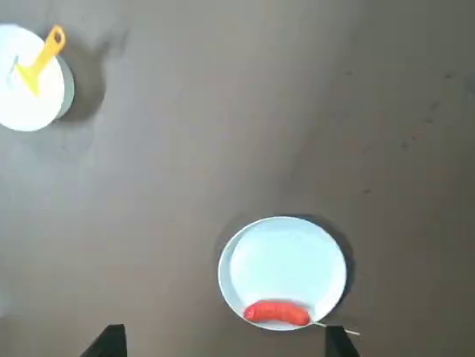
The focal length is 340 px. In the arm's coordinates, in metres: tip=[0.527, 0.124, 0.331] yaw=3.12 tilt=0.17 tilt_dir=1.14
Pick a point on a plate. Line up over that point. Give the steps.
Plate: at (284, 260)
Where the gripper would land: (257, 185)
Offset right in the picture ≈ 0.039 m
Offset up in the picture ≈ -0.111 m
Picture right, in the arm's axes = (cos(yaw), sin(yaw)) = (cos(3.12), sin(3.12)) = (-1.000, 0.022)
Picture up, in the arm's axes = (-sin(yaw), cos(yaw)) = (-0.022, -1.000)
Move = offset right * picture right + offset up * picture up = 0.039 * (-1.000, 0.022) + (-0.111) * (-0.022, -1.000) = (-0.037, 0.112) m
New position = tip + move = (0.527, 0.124) + (-0.037, 0.112) = (0.490, 0.236) m
Length of the move = sqrt((-0.037)^2 + 0.112^2) = 0.118 m
Lined up to begin with (within 0.02 m)? 0.118 >= 0.02, so no
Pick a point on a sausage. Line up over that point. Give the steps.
Sausage: at (277, 313)
Where the gripper would land: (257, 185)
Offset right in the picture ≈ 0.030 m
Offset up in the picture ≈ -0.184 m
Picture right, in the arm's axes = (cos(yaw), sin(yaw)) = (cos(3.12), sin(3.12)) = (-1.000, 0.022)
Picture up, in the arm's axes = (-sin(yaw), cos(yaw)) = (-0.022, -1.000)
Move = offset right * picture right + offset up * picture up = 0.030 * (-1.000, 0.022) + (-0.184) * (-0.022, -1.000) = (-0.026, 0.185) m
New position = tip + move = (0.527, 0.124) + (-0.026, 0.185) = (0.501, 0.309) m
Length of the move = sqrt((-0.026)^2 + 0.185^2) = 0.187 m
Lined up to begin with (within 0.02 m)? 0.187 >= 0.02, so no
